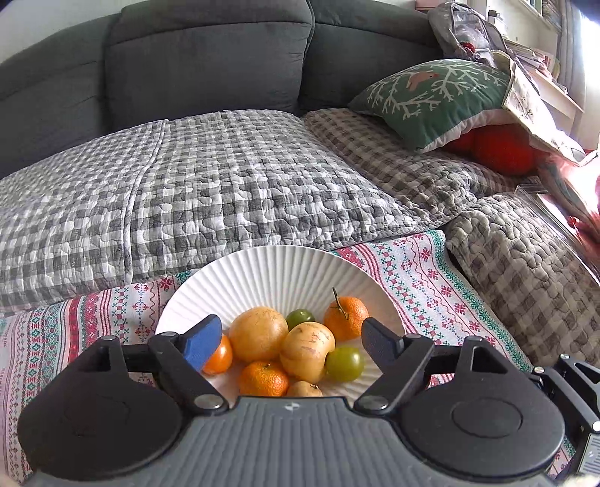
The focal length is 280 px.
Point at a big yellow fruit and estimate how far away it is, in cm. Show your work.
Location: (259, 332)
Edges: (228, 336), (288, 331)
Apparent size = √((288 − 228)² + (336 − 331)²) = 60 px
Physical size ≈ 5.0 cm
Distance from the camera = focal length × physical size / apparent size = 280 × 5.0 / 60 = 23.3 cm
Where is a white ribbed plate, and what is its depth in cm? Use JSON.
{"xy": [282, 278], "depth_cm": 28.4}
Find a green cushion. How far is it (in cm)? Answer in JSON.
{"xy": [432, 102], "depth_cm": 39.2}
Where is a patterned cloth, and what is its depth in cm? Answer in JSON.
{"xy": [436, 303], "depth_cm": 28.7}
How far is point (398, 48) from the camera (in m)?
0.660
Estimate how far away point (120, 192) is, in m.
0.324
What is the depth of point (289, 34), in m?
0.583
